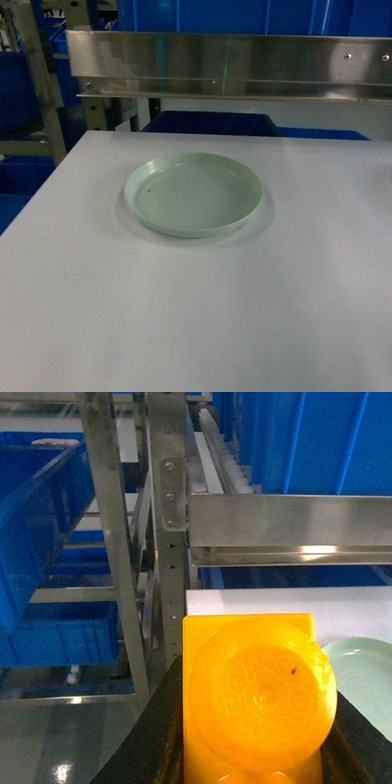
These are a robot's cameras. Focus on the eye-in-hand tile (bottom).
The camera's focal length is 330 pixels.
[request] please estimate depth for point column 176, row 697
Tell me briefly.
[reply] That's 7.6 centimetres.
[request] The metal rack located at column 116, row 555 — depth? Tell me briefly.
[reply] That's 56.7 centimetres.
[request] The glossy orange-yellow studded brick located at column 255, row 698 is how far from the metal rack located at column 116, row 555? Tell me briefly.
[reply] Close to 52.8 centimetres.
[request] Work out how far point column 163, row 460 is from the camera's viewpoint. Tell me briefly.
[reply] I'd say 45.2 centimetres.
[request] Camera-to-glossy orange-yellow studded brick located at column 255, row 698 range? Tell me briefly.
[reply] Looks like 6.4 centimetres.
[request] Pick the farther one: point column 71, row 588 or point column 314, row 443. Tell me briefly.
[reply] point column 71, row 588
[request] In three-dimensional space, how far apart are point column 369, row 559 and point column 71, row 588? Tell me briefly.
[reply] They're about 49.9 centimetres apart.
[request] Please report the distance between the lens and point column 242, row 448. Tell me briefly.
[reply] I'd estimate 47.0 centimetres.
